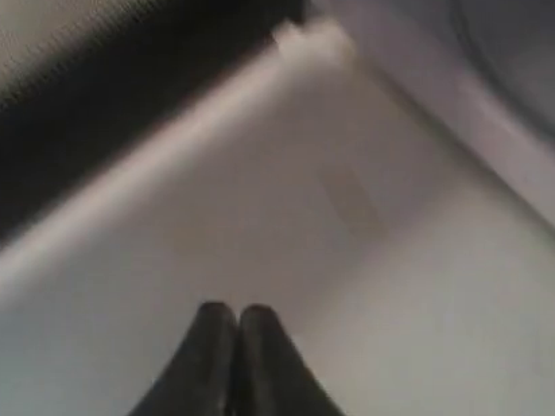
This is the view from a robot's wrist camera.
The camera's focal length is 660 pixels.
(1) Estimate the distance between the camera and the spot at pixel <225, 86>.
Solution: 16.4 inches.
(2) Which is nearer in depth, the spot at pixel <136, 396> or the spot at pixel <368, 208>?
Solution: The spot at pixel <136, 396>.
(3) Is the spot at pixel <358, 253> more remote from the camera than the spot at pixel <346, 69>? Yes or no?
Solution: No.
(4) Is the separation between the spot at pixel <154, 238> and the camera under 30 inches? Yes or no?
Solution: Yes.
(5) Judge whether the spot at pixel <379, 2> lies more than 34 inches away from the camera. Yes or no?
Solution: No.
